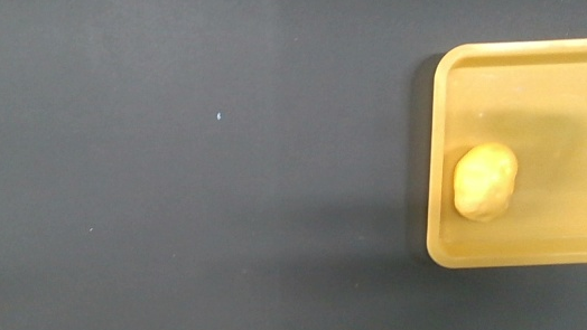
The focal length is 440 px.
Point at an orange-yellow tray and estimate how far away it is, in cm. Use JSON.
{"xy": [531, 96], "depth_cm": 51.2}
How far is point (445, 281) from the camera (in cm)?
57.0
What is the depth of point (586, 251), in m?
0.532
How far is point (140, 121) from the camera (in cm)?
52.4
